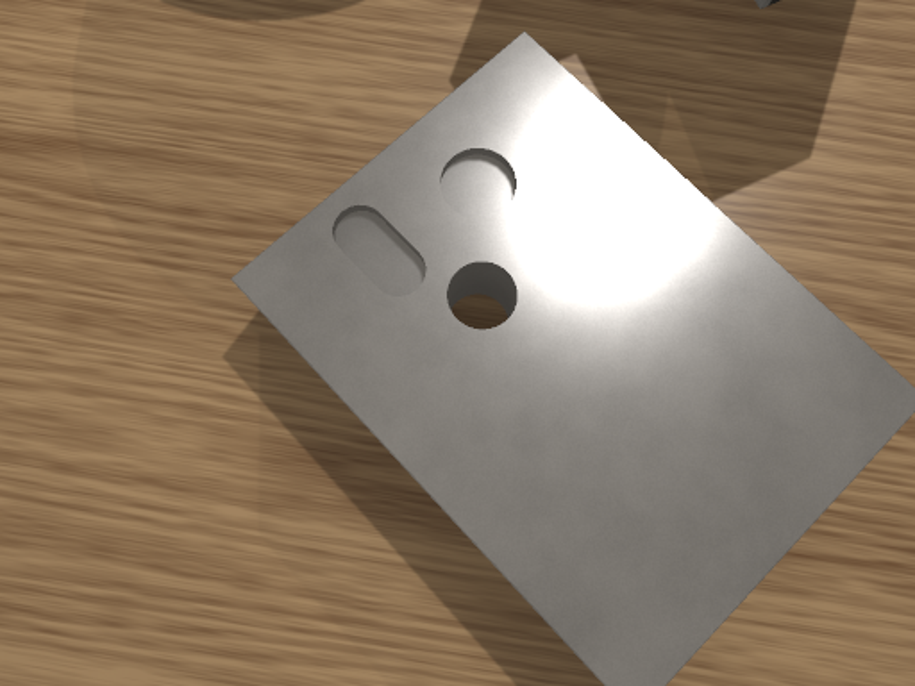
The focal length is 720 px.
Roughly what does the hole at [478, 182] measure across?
1 inch
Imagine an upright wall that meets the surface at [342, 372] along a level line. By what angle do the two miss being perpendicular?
0°
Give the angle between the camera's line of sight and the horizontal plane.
77°
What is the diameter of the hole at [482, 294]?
1 inch
